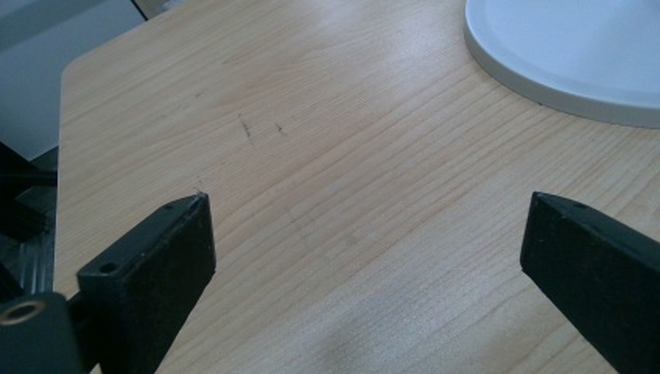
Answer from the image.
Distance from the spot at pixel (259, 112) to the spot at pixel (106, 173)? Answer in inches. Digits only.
5.1
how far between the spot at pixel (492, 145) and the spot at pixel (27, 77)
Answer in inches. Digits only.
58.2
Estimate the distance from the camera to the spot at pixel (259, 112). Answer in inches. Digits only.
9.9
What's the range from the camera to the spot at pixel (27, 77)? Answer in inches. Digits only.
43.9
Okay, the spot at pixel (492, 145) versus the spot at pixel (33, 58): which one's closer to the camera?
spot at pixel (492, 145)
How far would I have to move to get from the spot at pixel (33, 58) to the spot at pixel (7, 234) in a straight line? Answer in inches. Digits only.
22.9
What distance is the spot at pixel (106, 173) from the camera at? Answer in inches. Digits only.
10.2
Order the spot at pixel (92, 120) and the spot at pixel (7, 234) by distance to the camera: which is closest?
spot at pixel (92, 120)
